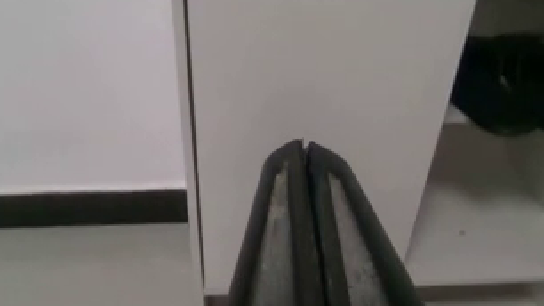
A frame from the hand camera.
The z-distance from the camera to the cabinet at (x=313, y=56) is 0.502 m.
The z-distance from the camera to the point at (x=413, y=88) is 0.537 m.
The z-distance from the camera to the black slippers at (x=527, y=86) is 0.677 m.
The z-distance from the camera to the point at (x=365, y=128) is 0.560 m.
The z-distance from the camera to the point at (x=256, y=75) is 0.505 m.
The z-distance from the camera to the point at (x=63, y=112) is 0.821 m.
